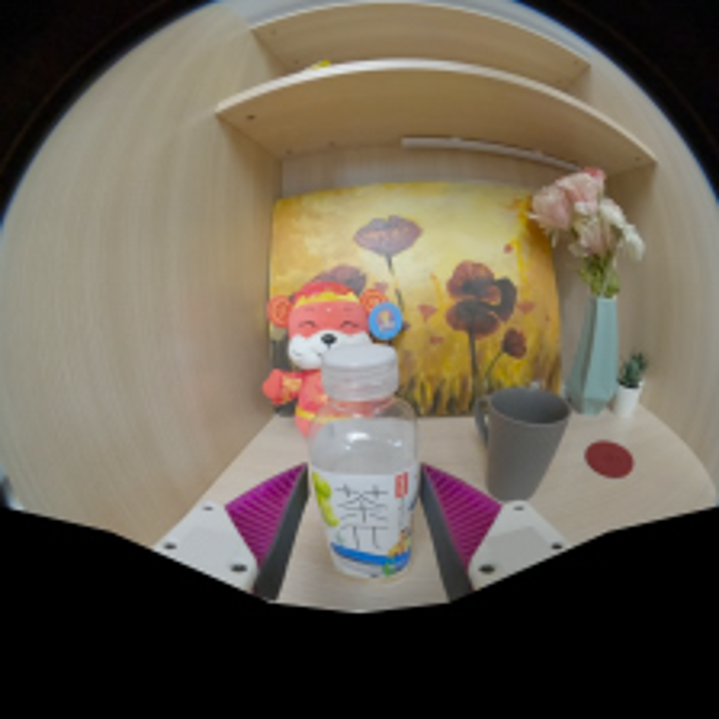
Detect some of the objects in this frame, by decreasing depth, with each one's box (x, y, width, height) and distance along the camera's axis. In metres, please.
yellow flower painting: [270, 183, 292, 234], 0.408 m
red plush tiger toy: [263, 282, 122, 155], 0.350 m
gray mug: [475, 388, 96, 113], 0.202 m

